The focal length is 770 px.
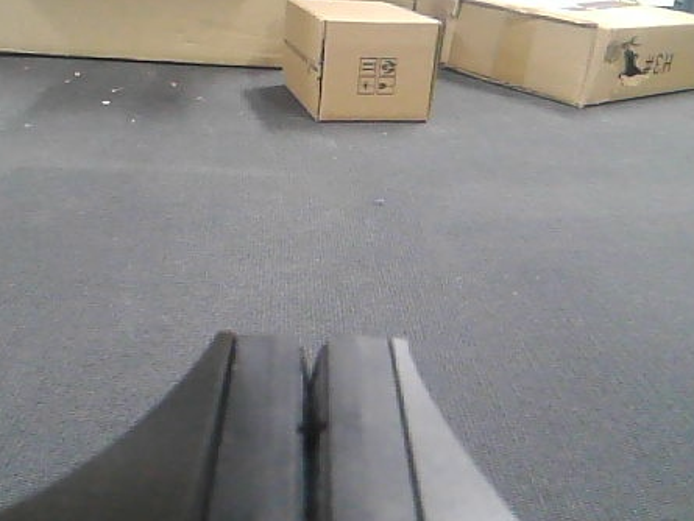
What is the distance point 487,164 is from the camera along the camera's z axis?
65.7 centimetres

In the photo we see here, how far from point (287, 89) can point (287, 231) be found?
379 millimetres

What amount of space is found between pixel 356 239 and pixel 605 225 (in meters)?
0.185

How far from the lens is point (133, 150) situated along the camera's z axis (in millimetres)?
612

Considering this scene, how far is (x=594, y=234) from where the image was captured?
53.9 centimetres

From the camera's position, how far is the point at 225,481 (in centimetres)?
8.4

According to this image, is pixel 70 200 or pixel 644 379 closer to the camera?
pixel 644 379

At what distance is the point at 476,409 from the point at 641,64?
0.676m

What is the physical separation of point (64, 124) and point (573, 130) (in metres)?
0.483

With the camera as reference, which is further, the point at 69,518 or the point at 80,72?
the point at 80,72

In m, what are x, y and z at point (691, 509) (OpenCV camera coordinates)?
(0.128, 0.092, 0.304)

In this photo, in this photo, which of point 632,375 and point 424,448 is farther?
point 632,375

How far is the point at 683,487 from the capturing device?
315 mm

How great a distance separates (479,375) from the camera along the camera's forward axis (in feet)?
1.212

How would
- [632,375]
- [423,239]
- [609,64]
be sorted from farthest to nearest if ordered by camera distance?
1. [609,64]
2. [423,239]
3. [632,375]

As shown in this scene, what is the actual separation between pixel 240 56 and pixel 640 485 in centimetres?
71.6

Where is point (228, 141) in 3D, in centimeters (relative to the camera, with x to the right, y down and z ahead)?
(-10.2, -10.3, 65.7)

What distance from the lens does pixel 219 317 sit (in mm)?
391

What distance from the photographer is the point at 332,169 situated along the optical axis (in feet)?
2.005

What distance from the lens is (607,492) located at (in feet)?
1.007

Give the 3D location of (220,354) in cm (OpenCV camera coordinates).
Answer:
(-1.9, 1.4, 11.6)

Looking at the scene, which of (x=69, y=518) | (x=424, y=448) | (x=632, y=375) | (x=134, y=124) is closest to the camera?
(x=69, y=518)

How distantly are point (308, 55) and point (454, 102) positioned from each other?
0.616ft
